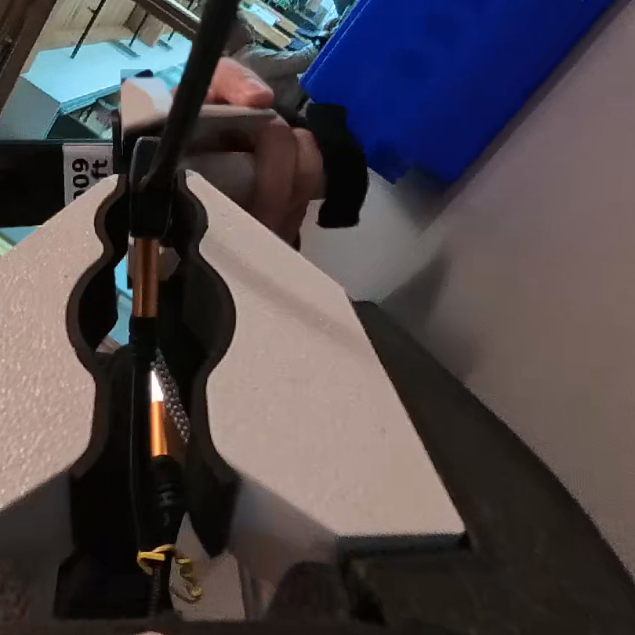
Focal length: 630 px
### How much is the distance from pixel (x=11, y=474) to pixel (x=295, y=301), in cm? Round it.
5

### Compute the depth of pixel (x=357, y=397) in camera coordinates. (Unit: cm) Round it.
8

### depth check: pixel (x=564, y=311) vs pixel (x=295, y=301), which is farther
pixel (x=564, y=311)

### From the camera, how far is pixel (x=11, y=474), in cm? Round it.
7

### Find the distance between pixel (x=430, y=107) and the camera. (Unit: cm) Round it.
37

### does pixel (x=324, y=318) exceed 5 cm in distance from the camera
Yes.

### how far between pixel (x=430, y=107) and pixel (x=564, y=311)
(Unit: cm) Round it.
18

